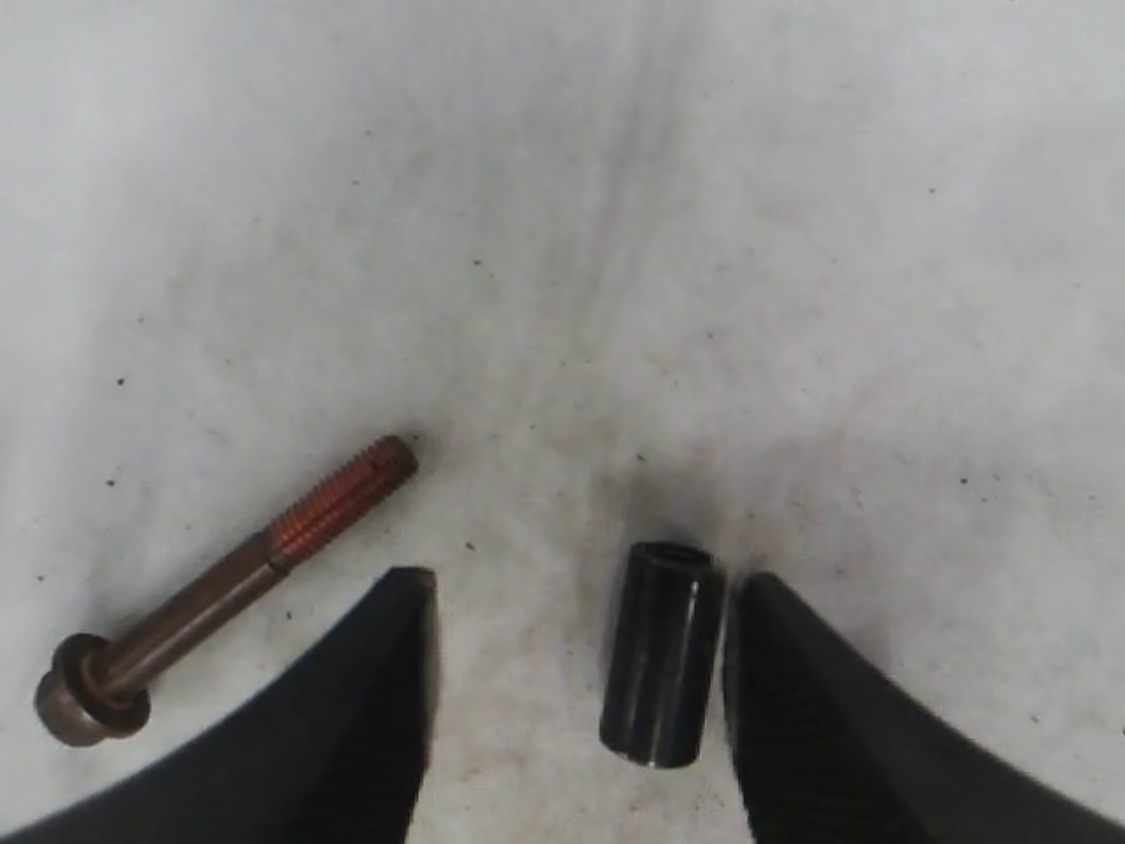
Work out how far the sleeve is from the camera's viewpoint. In millimeters, please. Digits only. 150
How wide is the sleeve, for grasping purposes in millimeters? Digits only. 18
What does the sleeve measure lengthwise in millimeters? Digits only. 37
